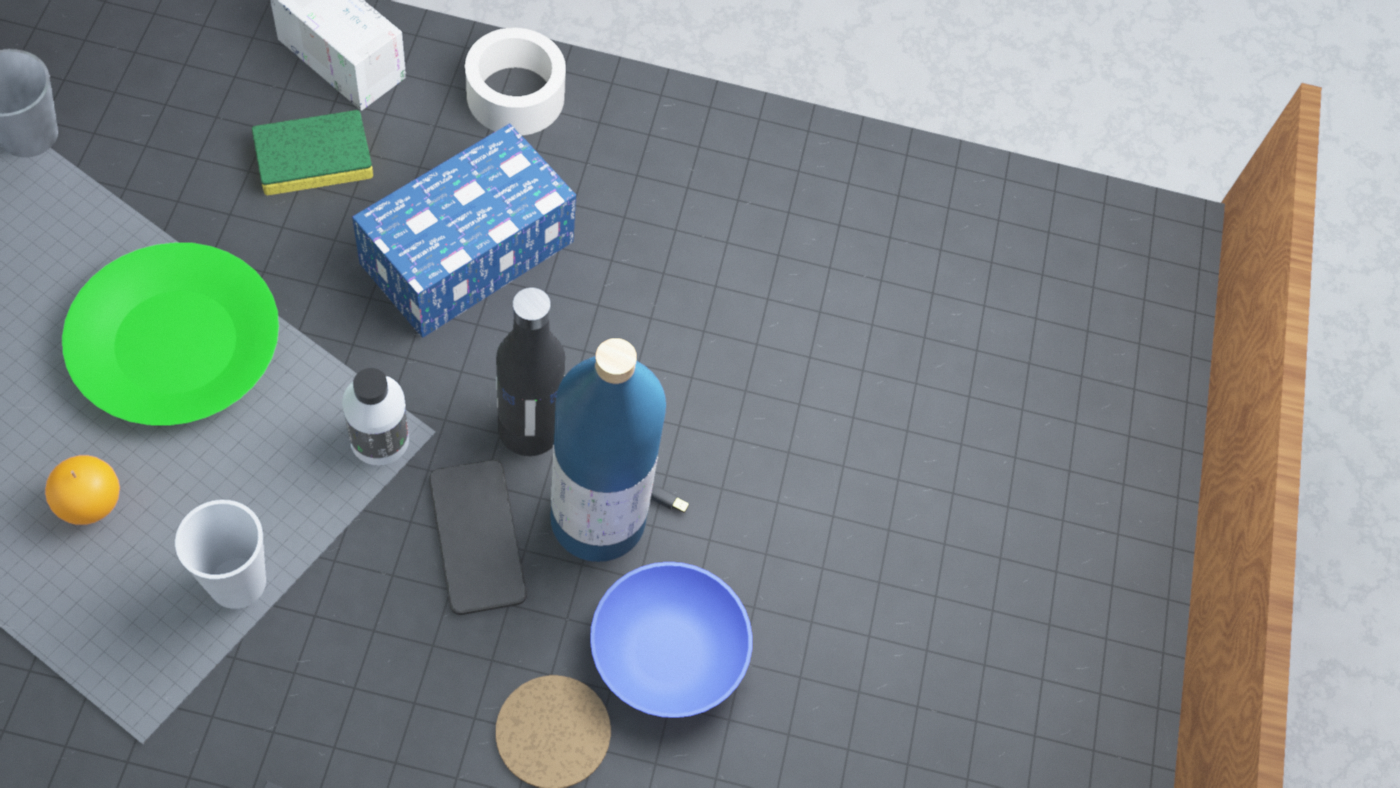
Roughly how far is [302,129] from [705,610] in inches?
25.11

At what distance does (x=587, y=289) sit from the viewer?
1628 mm

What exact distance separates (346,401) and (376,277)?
18.7 cm

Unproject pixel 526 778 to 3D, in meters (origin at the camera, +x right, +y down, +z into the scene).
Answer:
(-0.147, 0.327, 1.397)

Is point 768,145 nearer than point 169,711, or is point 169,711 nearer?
point 169,711

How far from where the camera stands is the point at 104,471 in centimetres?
143.7

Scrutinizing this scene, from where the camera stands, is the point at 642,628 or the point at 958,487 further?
the point at 958,487

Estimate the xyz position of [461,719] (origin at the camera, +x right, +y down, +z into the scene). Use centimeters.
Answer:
(-20.6, 28.1, 141.8)

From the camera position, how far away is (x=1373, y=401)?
93.27 inches

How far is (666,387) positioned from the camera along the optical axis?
1586 millimetres

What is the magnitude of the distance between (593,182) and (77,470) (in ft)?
1.90

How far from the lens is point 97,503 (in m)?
1.43

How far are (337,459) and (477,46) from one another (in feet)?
1.53

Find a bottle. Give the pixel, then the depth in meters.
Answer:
(529,377), 1.408 meters

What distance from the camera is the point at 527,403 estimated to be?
4.731 feet

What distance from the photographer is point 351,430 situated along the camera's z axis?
147.0 cm

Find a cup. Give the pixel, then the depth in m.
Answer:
[19,93], 1.629 m

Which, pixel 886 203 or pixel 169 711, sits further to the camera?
pixel 886 203

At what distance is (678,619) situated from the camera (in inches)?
58.08
